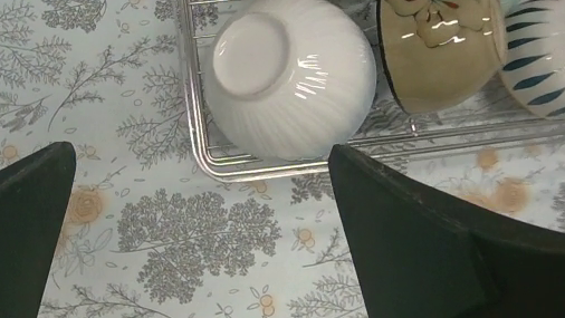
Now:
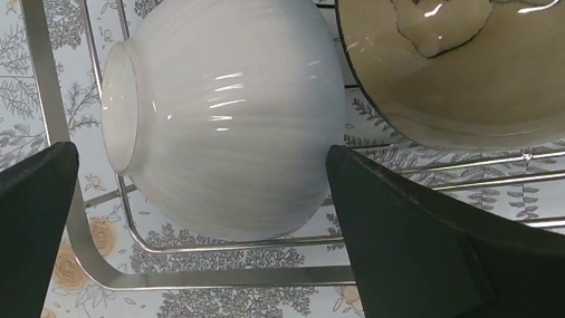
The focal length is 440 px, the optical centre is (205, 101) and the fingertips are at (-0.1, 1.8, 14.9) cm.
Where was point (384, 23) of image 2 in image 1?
[410, 30]
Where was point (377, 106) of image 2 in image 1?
[393, 85]
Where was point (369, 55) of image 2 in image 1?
[398, 46]
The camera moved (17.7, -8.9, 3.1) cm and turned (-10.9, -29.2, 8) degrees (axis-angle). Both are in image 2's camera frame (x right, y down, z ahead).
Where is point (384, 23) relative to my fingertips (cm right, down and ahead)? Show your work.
In image 1: (410, 30)
Lens distortion: small
Corrected for the turn = (410, 30) rotated by (10.9, 29.2, -8) degrees = (823, -200)
Shift in x = 823 - 384 = 439 px
Pixels from centre = 823 - 205 = 618 px
Depth = (focal length · move right - pixels from centre · move ahead) / shift = (440 · 17.7 - 618 · 3.1) / 439 = (7788 - 1915.8) / 439 = 5872.2 / 439 = 13.4 cm
Right of the camera = (x - centre x) · depth / focal length = (384 - 205) · 13.4 / 440 = 5.5 cm
Down from the camera = (y - centre y) · depth / focal length = (23 - 101) · 13.4 / 440 = -2.4 cm
Offset = (right, down, depth) - fingertips = (5.5, -2.4, 13.4) - (-0.1, 1.8, 14.9) = (5.6, -4.2, -1.5) cm
If I closed now, would that point be between the fingertips? no
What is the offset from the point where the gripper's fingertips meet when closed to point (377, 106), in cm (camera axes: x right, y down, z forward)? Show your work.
In image 1: (393, 85)
Lens distortion: small
Corrected for the turn = (393, 85) rotated by (10.9, 29.2, -8) degrees = (779, -97)
Shift in x = 779 - 377 = 402 px
Pixels from centre = 779 - 205 = 574 px
Depth = (focal length · move right - pixels from centre · move ahead) / shift = (440 · 17.7 - 574 · 3.1) / 402 = (7788 - 1779.4) / 402 = 6008.6 / 402 = 14.9 cm
Right of the camera = (x - centre x) · depth / focal length = (377 - 205) · 14.9 / 440 = 5.8 cm
Down from the camera = (y - centre y) · depth / focal length = (106 - 101) · 14.9 / 440 = 0.2 cm
Offset = (right, down, depth) - fingertips = (5.8, 0.2, 14.9) - (-0.1, 1.8, 14.9) = (5.9, -1.6, 0.0) cm
If I closed now, would that point be between the fingertips? no
